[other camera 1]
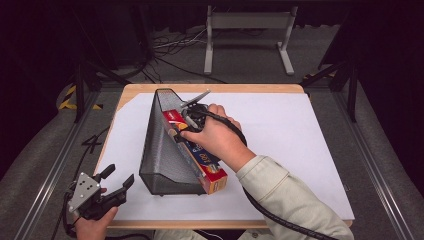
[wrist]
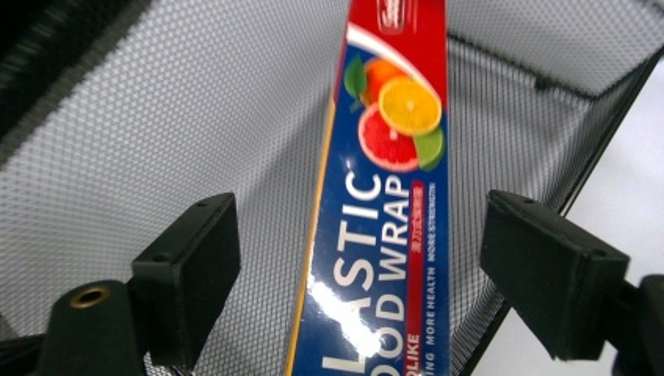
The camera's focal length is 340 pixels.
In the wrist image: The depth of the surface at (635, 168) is 21.2 cm.
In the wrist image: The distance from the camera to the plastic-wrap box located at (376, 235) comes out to 13.1 cm.
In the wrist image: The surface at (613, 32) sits 17.0 cm from the camera.
